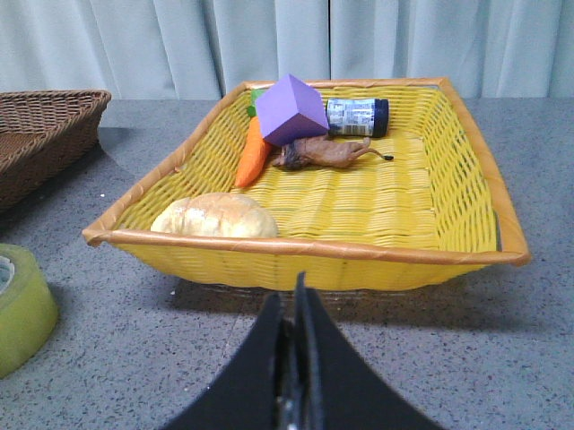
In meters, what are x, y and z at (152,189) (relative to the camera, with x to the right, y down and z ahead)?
(-0.115, -0.013, 0.386)

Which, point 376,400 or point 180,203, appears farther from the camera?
point 180,203

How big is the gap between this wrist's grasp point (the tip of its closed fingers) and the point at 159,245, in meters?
0.20

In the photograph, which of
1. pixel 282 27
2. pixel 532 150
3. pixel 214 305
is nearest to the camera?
pixel 214 305

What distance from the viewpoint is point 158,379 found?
0.30 m

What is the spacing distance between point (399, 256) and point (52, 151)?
44.0 centimetres

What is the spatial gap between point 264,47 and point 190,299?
51.3 cm

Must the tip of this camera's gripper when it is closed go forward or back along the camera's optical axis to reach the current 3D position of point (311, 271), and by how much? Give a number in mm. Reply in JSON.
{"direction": "forward", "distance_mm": 184}

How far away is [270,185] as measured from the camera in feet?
1.61

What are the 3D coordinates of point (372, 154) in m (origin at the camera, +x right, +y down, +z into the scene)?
(0.107, -0.061, 0.534)

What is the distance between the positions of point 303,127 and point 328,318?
0.43 metres

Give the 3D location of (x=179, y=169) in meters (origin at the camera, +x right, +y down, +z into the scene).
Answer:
(-0.103, -0.034, 0.437)

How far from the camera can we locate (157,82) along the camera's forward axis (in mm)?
802

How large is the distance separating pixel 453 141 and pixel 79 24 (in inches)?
26.41

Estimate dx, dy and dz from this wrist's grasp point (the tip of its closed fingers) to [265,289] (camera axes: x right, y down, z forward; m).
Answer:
(-0.018, 0.037, 0.243)

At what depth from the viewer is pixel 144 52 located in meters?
0.77

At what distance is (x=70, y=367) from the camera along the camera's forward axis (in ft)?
1.02

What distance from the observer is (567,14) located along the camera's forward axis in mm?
625

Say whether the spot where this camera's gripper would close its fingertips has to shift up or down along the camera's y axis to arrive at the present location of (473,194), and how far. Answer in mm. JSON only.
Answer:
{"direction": "up", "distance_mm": 40}

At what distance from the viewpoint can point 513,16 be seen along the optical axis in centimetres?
63.0

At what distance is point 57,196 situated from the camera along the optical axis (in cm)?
52.1

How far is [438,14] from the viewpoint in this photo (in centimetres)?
64.8

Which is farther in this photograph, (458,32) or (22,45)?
(22,45)

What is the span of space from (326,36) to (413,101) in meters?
0.20

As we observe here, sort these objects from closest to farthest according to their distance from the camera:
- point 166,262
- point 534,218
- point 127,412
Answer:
point 127,412
point 166,262
point 534,218

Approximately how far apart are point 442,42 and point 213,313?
1.798ft

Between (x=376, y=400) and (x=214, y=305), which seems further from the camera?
(x=214, y=305)
